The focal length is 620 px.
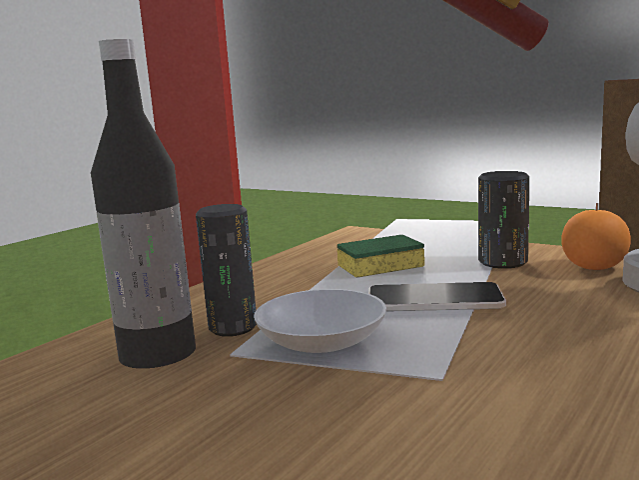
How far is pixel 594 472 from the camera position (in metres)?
0.40

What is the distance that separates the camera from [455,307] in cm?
68.8

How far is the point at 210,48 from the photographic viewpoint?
76.79 inches

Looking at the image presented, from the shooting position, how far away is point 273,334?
0.58 m

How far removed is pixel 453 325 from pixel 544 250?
327 millimetres

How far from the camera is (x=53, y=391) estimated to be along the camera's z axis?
563 millimetres

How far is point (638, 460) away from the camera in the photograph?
408mm

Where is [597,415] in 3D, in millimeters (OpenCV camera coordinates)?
(208, 131, 464)

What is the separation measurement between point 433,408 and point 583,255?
39.1cm

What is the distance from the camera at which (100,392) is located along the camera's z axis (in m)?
0.56

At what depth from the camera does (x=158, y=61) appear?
2100 mm

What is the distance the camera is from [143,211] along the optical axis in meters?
0.56

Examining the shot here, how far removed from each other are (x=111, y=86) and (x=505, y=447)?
44.0 centimetres

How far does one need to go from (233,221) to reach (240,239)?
21mm

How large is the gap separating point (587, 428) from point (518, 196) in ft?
1.33

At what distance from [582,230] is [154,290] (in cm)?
52.2

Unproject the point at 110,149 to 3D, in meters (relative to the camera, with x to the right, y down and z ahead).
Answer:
(-0.186, -0.080, 0.558)

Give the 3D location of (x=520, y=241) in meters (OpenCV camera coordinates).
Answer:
(0.264, 0.002, 0.815)
